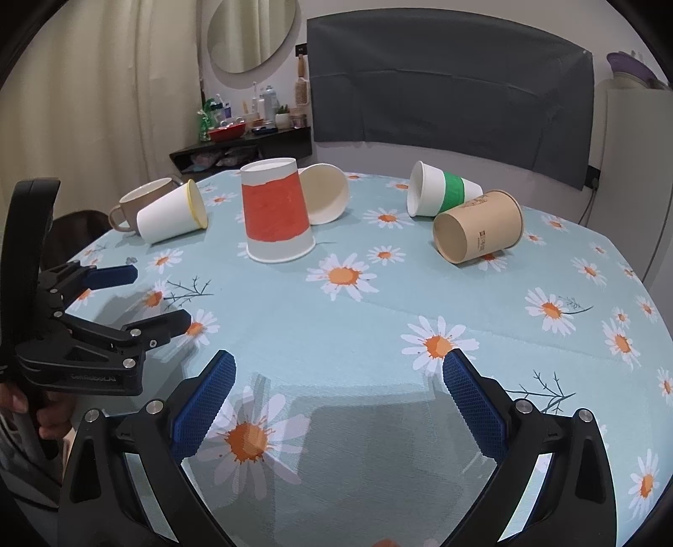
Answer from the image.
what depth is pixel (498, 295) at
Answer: 19.7 cm.
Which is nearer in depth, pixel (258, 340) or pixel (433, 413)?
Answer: Pixel (433, 413).
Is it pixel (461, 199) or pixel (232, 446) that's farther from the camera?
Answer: Pixel (461, 199).
